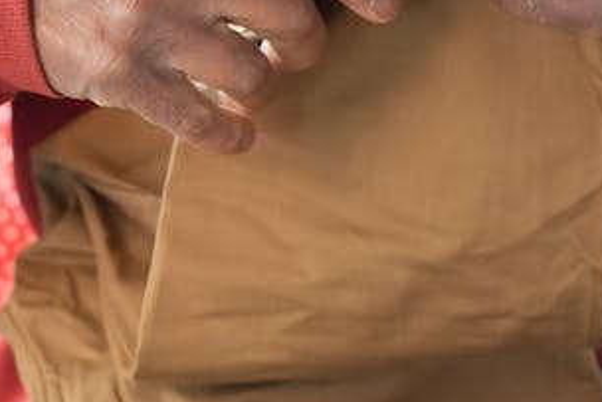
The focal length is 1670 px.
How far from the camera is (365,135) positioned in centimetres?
78

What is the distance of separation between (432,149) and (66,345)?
0.24 m

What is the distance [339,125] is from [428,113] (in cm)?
4

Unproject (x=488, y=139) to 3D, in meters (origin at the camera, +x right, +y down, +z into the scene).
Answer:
(0.09, -0.03, 0.77)

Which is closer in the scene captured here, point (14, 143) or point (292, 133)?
point (292, 133)

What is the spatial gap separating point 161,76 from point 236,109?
0.05 metres

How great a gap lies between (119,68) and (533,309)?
236 millimetres

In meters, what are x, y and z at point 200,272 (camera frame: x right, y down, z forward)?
(-0.05, 0.03, 0.81)

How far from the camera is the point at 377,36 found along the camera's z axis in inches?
30.1

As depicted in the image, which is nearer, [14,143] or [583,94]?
[583,94]

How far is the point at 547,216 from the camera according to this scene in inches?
31.3

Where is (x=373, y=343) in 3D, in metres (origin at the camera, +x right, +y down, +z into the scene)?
(0.04, 0.07, 0.82)

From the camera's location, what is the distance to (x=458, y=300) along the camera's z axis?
81 cm

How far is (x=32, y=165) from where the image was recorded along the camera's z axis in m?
0.92

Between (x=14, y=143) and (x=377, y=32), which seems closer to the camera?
(x=377, y=32)

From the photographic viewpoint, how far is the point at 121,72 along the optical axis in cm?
74

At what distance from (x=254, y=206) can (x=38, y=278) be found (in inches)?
6.5

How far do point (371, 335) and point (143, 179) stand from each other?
144 mm

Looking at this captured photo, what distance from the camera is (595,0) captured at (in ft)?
2.27

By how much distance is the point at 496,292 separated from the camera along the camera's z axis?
0.81 m

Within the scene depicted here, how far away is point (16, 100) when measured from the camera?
90 centimetres
